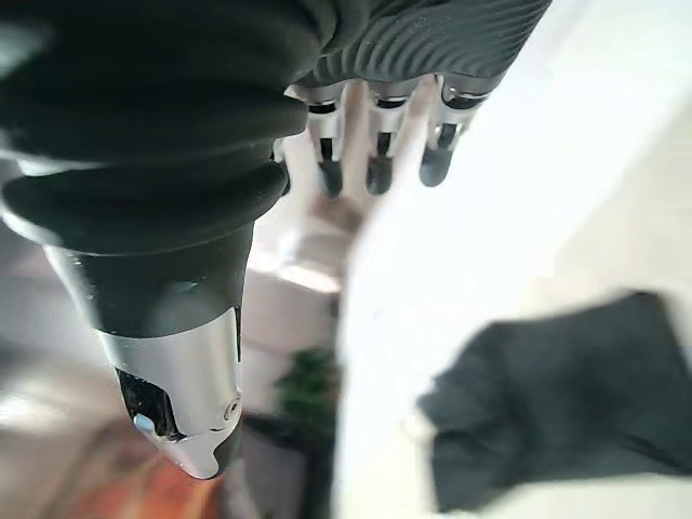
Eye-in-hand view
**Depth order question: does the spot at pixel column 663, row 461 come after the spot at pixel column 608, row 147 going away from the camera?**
No.

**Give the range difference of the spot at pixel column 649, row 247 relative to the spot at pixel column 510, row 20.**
25.6 cm.

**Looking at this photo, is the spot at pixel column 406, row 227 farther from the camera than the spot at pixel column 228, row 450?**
Yes.

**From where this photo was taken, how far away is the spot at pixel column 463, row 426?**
45.1 cm.

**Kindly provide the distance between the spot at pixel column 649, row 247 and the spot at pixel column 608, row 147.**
14.4 cm.

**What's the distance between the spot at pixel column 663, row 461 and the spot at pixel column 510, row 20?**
36.2 cm.

